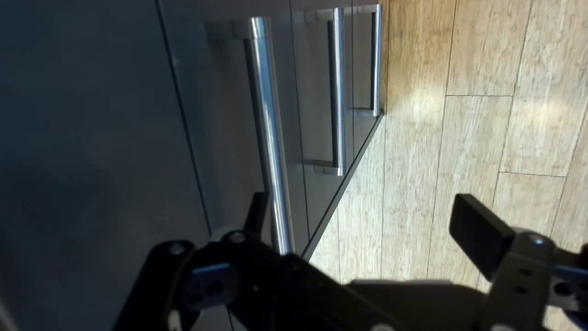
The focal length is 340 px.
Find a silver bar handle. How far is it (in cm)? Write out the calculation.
Pixel: (258, 39)
Endpoints: (257, 137), (282, 134)
Apparent span = sqrt((282 - 257)**2 + (137 - 134)**2) = 25 px
Physical span ~ 1.4 cm
Distance from the camera = focal length * physical span / apparent span = 340 * 1.4 / 25 = 19.0 cm
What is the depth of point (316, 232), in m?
0.407
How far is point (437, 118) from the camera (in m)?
0.815
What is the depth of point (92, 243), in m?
0.134
